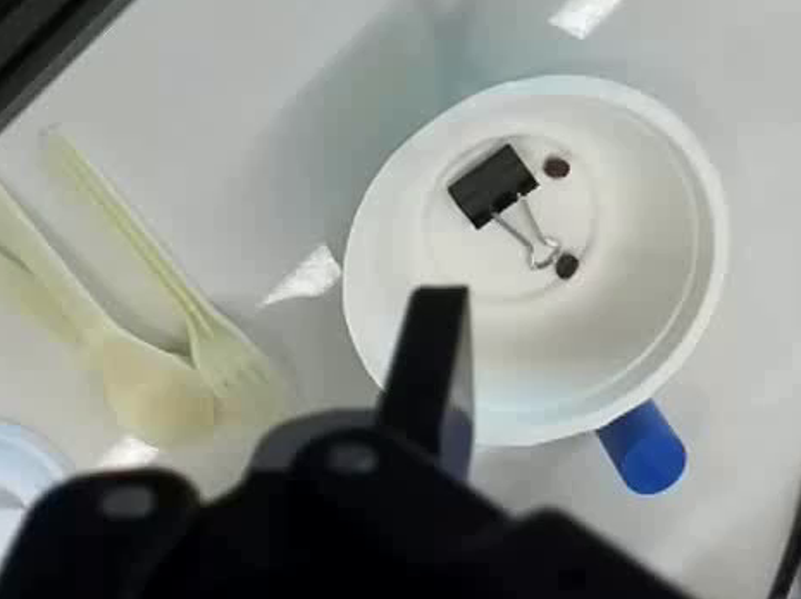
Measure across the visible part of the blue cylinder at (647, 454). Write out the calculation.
Real size ≈ 3.6 cm
Edge pixels: (622, 416), (669, 488)
Size in the image = √((669 - 622)² + (488 - 416)²) = 86 px
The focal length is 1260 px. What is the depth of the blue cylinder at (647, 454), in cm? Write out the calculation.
Depth = focal length × real size / size in the image = 1260 × 3.6 / 86 = 52.7 cm
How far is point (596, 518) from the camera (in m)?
0.60
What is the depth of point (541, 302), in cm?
54.8
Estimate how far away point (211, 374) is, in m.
0.51
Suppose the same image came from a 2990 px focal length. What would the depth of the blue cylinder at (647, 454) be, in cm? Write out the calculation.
Depth = focal length × real size / size in the image = 2990 × 3.6 / 86 = 125.2 cm
